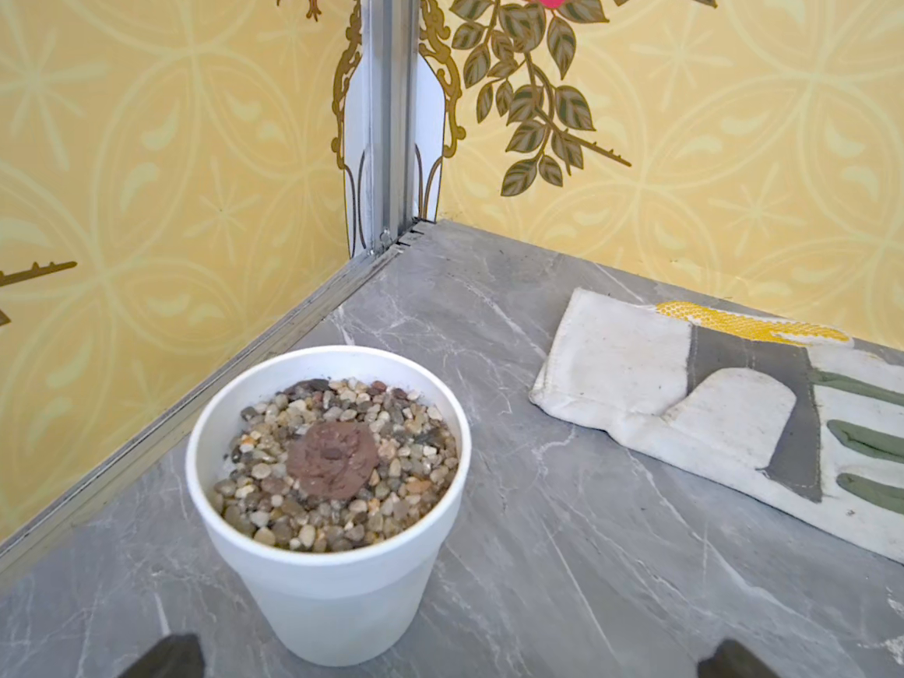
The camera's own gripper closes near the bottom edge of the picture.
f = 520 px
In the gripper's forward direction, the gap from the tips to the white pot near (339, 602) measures 2.0 inches.
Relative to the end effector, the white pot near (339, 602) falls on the left.
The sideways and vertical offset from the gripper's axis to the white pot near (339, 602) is 1.2 inches left and 1.7 inches down.
